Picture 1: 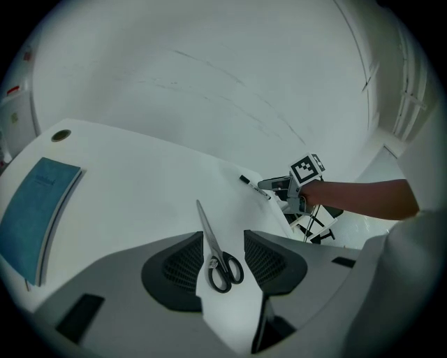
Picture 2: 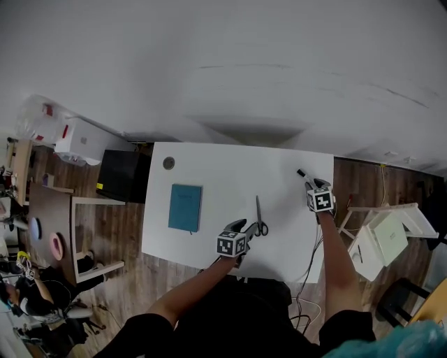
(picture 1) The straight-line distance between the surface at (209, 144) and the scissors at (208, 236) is 50.1 centimetres.
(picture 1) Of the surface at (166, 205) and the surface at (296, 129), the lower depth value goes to the surface at (166, 205).
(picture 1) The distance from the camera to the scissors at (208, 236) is 17.9 centimetres.
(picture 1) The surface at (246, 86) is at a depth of 39.4 centimetres.
